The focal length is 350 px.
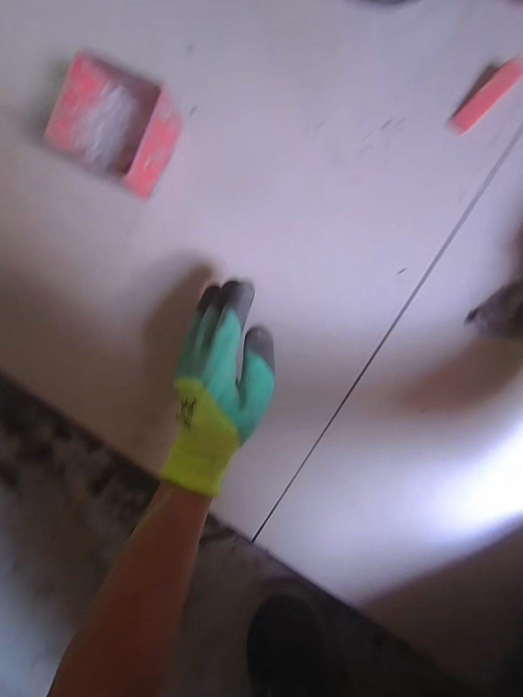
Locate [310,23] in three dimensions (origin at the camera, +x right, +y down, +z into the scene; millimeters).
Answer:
(50, -333, 353)

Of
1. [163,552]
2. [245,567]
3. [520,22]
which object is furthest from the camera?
[245,567]

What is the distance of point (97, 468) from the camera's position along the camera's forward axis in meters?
0.46

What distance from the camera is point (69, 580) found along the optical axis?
1.516 ft

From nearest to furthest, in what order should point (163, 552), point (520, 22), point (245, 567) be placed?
point (163, 552)
point (520, 22)
point (245, 567)

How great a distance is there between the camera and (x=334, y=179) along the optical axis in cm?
37.1

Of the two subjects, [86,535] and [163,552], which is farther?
[86,535]

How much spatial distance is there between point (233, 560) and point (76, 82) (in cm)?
57.0

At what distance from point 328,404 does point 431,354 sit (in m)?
0.12

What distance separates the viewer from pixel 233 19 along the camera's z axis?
37.2 cm

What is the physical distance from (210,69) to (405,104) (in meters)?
0.21

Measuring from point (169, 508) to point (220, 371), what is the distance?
0.410 feet

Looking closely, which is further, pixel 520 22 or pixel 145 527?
pixel 520 22

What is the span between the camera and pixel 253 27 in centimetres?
36.9

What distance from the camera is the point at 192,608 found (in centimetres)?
44.4

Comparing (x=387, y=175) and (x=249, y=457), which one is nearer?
(x=387, y=175)

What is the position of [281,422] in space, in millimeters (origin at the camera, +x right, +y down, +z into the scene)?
(23, 87, 406)

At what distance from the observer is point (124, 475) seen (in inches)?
17.85

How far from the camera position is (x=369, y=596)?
38.6cm

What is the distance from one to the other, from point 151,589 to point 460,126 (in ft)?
1.68

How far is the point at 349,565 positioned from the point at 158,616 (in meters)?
0.22

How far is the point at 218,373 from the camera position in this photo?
293 mm

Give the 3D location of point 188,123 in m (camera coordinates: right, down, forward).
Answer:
(-0.079, -0.247, 0.378)
